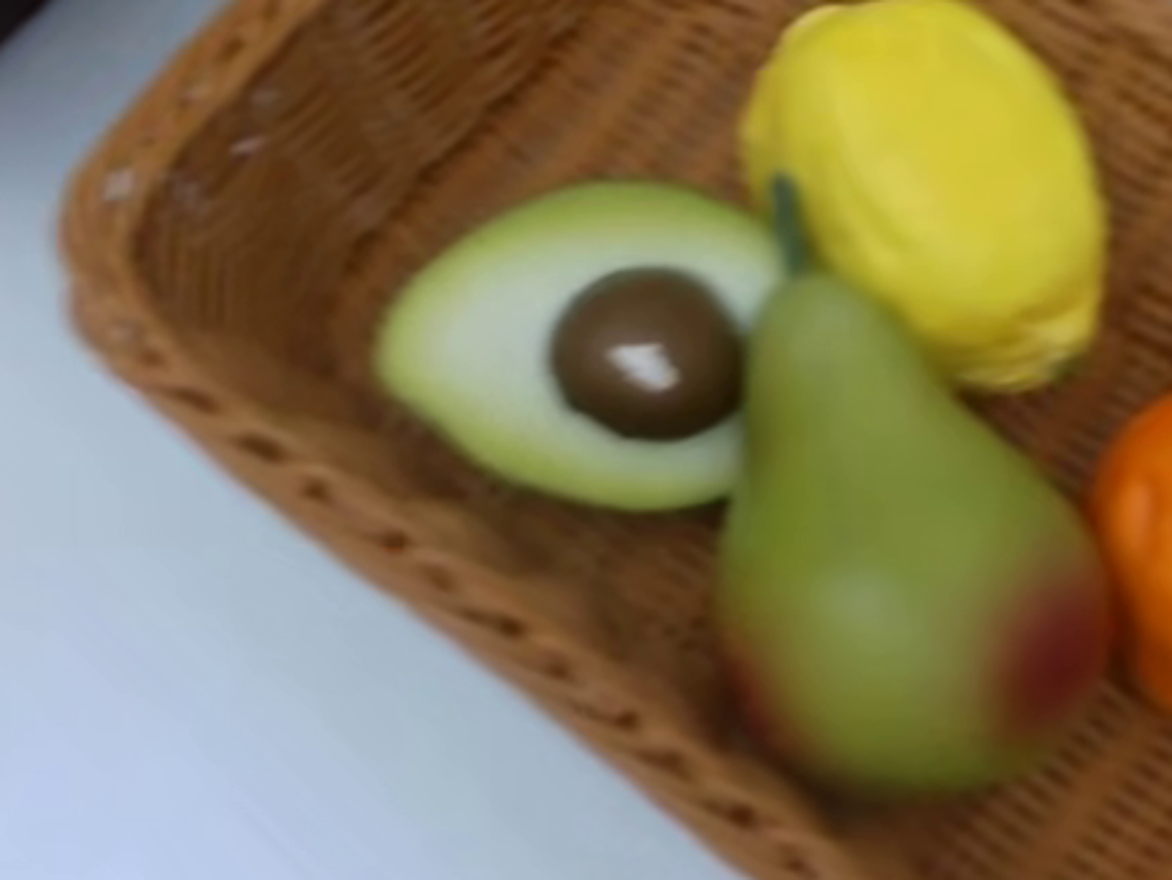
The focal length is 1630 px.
Verify: width of the toy lemon > 14 cm? (Y/N) N
How do the toy lemon and the tan basket compare, which is closer to the camera? The toy lemon
The toy lemon — how long is it? 8.2 cm
Estimate the distance that separates the toy lemon @ (929,139) and the tan basket @ (502,28). 10.4 cm
